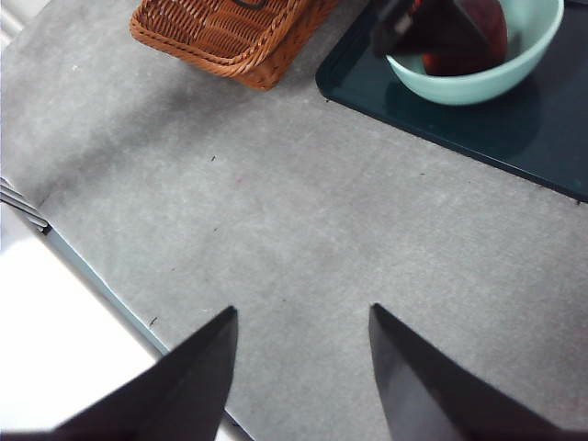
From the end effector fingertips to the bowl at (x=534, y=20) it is 12 in.
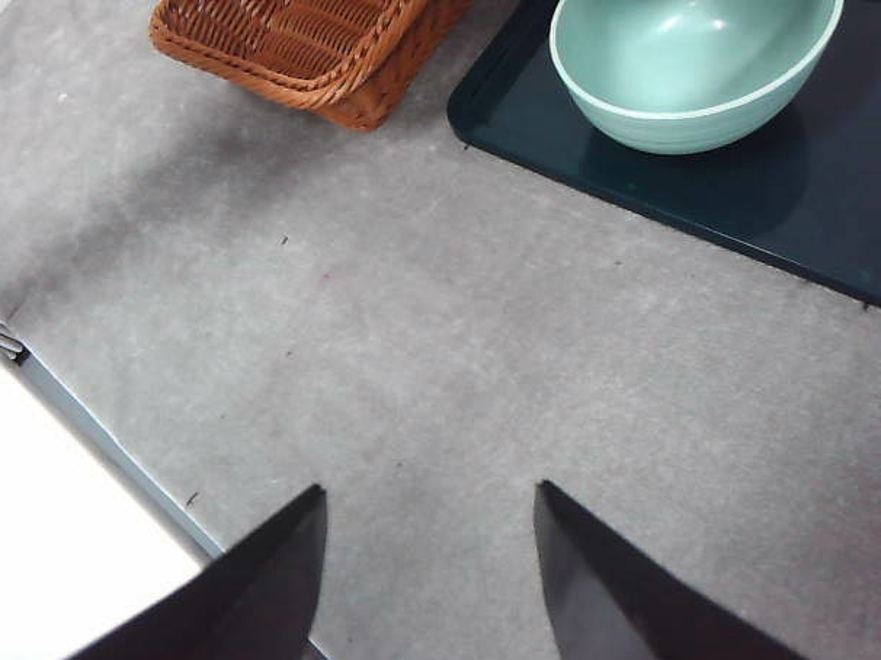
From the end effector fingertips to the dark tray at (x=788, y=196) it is 10 in.
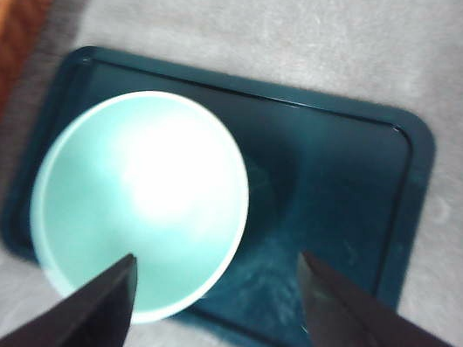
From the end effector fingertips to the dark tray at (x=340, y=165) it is 6 in.
